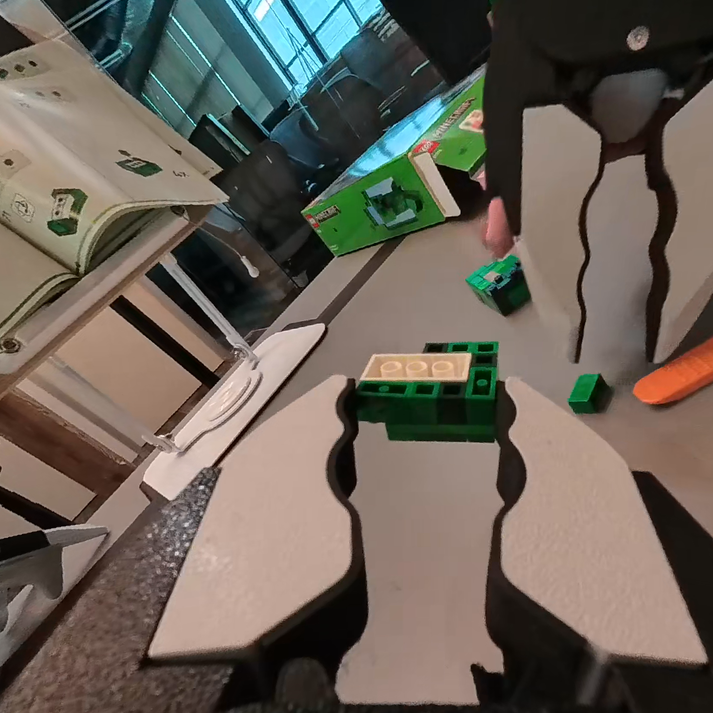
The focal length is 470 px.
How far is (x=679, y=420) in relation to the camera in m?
0.155

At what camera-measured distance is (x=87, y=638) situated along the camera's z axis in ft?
0.211

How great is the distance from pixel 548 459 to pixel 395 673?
0.390ft

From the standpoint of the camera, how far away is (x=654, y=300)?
165mm

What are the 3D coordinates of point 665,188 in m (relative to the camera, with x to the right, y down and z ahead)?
(0.108, -0.057, 0.158)

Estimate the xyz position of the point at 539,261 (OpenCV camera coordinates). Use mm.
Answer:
(70, -34, 174)

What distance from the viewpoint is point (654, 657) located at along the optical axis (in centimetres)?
5.2

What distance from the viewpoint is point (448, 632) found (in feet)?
0.509

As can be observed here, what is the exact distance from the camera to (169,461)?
51.8cm

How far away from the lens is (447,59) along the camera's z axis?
1322 millimetres

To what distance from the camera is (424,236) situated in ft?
1.728

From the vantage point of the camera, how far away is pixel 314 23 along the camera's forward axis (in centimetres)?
540.6

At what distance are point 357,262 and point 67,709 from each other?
60.5 cm

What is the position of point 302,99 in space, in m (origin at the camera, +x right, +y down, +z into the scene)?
(-0.334, -1.896, 3.971)
